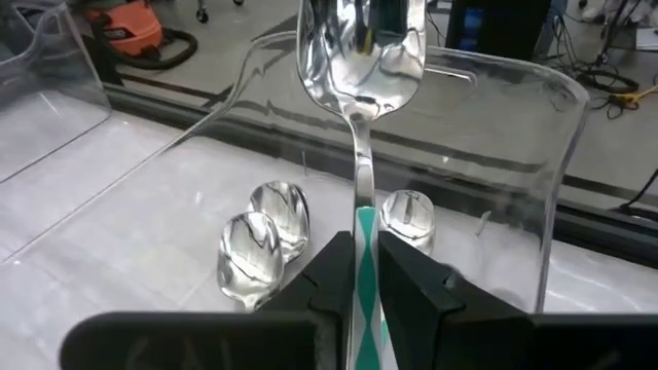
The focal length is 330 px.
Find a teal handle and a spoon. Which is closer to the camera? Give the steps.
Teal handle: pixel (366, 235), depth ≈ 9.9 cm
Spoon: pixel (250, 261), depth ≈ 18.6 cm
Depths: 9.9 < 18.6
Closer: teal handle
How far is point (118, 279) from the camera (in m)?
0.209
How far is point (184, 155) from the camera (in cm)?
29.6
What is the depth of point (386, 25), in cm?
11.6
